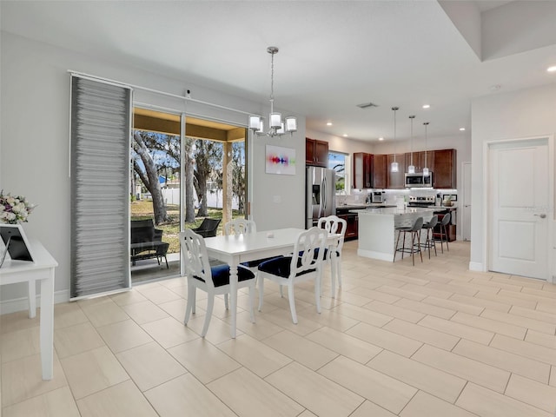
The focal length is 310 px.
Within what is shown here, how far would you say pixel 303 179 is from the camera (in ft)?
20.0

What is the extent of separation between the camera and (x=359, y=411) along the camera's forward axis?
1702mm

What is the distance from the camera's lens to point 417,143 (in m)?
8.72

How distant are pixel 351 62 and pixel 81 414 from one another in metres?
3.89

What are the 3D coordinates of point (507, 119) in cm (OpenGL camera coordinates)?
(337, 131, -448)

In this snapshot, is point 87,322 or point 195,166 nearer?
point 87,322

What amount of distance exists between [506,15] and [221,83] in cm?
350

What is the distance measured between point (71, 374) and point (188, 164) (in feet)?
9.71

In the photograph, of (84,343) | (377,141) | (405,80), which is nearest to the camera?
(84,343)

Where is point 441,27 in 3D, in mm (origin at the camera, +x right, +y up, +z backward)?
(1504, 1664, -2807)

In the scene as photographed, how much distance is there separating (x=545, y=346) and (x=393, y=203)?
23.1 ft

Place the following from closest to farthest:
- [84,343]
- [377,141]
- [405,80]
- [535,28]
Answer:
[84,343] < [535,28] < [405,80] < [377,141]

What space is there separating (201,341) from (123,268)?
6.01 feet

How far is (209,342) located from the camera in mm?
2482

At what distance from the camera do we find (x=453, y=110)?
222 inches

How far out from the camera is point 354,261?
18.0ft

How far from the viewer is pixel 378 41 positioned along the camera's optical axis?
304cm

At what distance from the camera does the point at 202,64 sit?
368 cm

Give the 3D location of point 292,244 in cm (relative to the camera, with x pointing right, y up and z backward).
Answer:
(14, -35, -300)

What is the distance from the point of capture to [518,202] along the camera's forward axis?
14.7ft

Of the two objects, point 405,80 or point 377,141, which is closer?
point 405,80

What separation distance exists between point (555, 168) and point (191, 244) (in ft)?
15.9

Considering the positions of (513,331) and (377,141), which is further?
(377,141)
